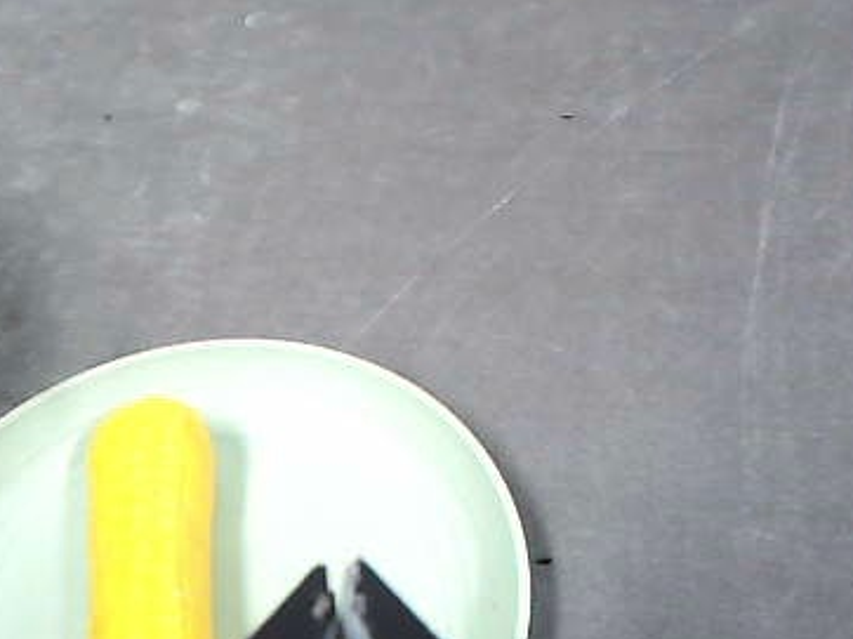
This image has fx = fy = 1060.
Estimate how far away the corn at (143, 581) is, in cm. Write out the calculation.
Actual span ~ 3.6 cm
Edge pixels: (88, 581), (213, 581)
Span in the image = 213 - 88 = 125 px
Depth = focal length * actual span / span in the image = 1060 * 3.6 / 125 = 30.5 cm
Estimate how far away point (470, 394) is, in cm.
39.0
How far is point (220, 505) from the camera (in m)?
0.362
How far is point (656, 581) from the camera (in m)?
0.331
